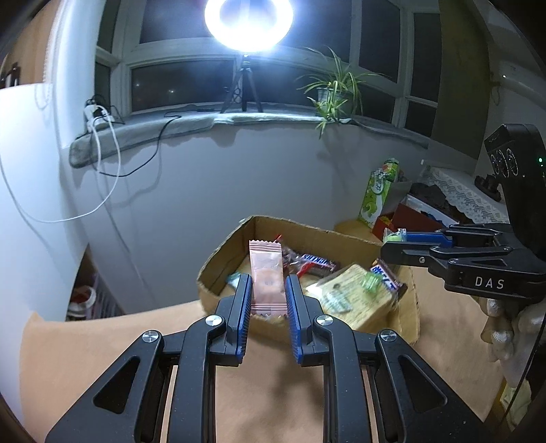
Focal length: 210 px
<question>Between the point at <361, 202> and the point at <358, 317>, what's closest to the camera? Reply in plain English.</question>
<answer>The point at <361, 202> and the point at <358, 317> differ in depth, and the closer of them is the point at <358, 317>.</answer>
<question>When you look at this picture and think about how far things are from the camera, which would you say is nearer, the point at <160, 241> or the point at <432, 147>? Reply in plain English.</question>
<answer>Depth-wise, of the point at <160, 241> and the point at <432, 147>, the nearer is the point at <160, 241>.</answer>
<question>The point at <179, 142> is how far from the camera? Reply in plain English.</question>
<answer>The z-distance from the camera to the point at <179, 142> is 48.3 centimetres.</answer>
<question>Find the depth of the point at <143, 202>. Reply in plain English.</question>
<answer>From the look of it, the point at <143, 202> is 52.6 centimetres from the camera.</answer>
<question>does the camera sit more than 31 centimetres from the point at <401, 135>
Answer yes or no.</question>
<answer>Yes.</answer>
